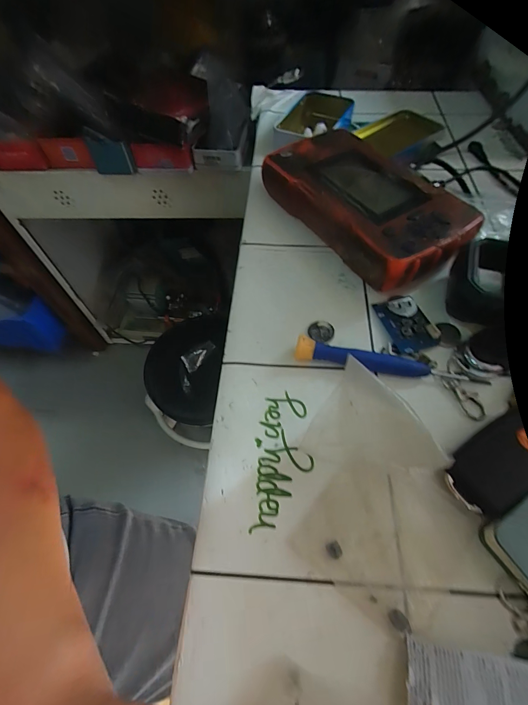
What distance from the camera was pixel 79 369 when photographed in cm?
98.2

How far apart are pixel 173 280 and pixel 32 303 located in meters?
0.376

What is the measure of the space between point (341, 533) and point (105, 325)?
1014 millimetres

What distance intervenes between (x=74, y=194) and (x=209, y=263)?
14.94 inches

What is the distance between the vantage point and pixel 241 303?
25.2 centimetres

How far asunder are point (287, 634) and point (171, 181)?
65.1 cm

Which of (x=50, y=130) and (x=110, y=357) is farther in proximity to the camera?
(x=110, y=357)

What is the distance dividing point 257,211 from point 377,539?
278mm

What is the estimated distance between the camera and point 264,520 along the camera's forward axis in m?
0.176

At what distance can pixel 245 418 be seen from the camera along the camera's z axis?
8.07 inches

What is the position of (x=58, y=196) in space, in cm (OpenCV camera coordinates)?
(-39.9, -30.4, 64.4)

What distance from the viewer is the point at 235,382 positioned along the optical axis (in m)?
0.218

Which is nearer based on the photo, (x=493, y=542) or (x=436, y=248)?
(x=493, y=542)

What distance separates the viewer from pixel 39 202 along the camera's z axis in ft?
2.164

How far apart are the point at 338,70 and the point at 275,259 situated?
1.631 ft

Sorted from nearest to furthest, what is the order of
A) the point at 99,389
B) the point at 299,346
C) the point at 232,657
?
the point at 232,657 → the point at 299,346 → the point at 99,389

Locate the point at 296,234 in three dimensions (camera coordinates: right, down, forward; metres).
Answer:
(0.028, -0.104, 0.292)

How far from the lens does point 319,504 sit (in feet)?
0.584

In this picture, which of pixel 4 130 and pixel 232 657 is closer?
pixel 232 657

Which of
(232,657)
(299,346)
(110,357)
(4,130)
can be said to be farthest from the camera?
(110,357)

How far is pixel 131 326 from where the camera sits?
1032mm

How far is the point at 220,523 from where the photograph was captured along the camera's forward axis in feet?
0.573

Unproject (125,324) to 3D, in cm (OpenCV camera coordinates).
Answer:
(-43.4, -8.9, 103.8)
